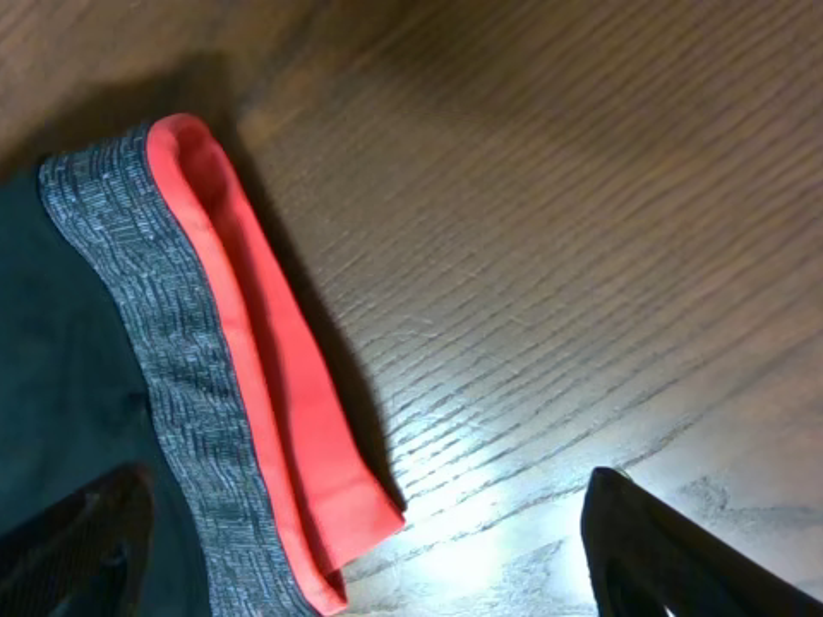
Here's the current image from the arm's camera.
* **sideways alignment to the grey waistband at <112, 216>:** Left by 8.4 cm.
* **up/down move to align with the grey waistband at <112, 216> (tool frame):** Up by 2.2 cm.
